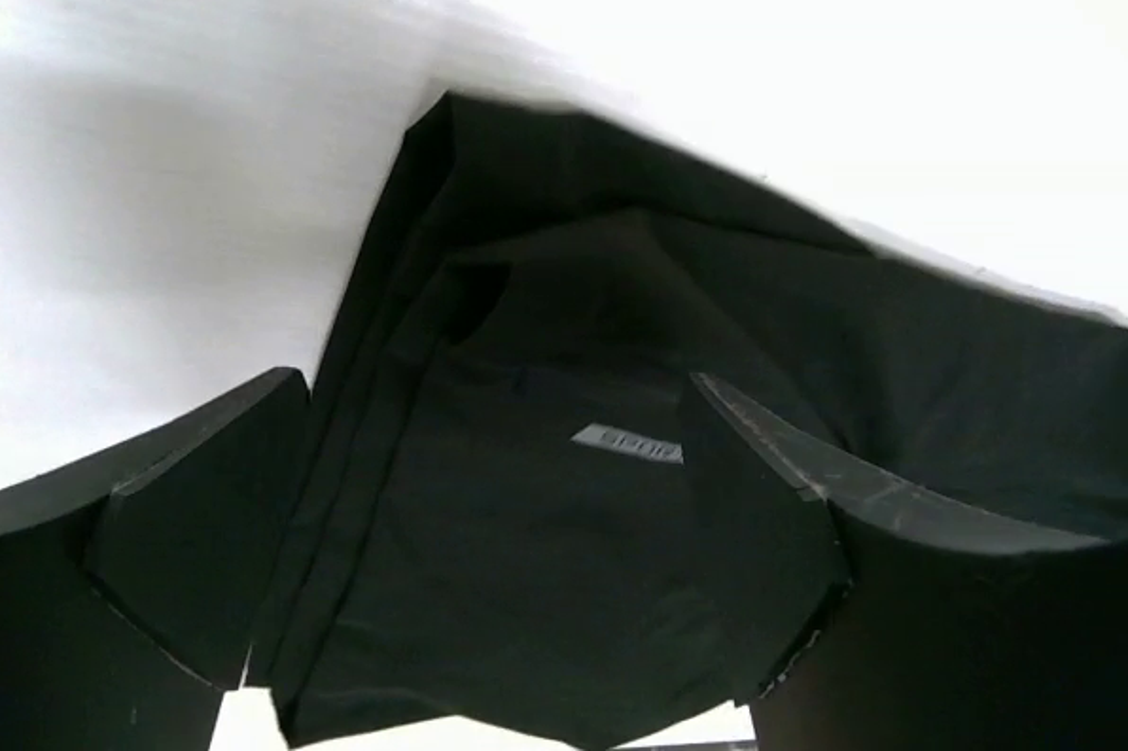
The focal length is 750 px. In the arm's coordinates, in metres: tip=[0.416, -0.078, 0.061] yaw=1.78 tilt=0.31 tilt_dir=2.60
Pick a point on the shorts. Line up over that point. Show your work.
Shorts: at (549, 562)
Where the gripper would land: (459, 268)
Offset right in the picture ≈ 0.024 m
Offset up in the picture ≈ -0.126 m
Picture right, in the arm's axes = (cos(yaw), sin(yaw)) = (cos(1.78), sin(1.78)) = (-0.208, 0.978)
Picture up, in the arm's axes = (-sin(yaw), cos(yaw)) = (-0.978, -0.208)
Move = offset right × picture right + offset up × picture up = 0.024 × (-0.208, 0.978) + (-0.126) × (-0.978, -0.208) = (0.118, 0.050) m
Target = tip + move = (0.416, -0.078) + (0.118, 0.050) = (0.534, -0.028) m
Length of the move = √(0.118² + 0.050²) = 0.128 m
Lined up before moving (within 0.02 m)? 0.128 ≥ 0.02, so no
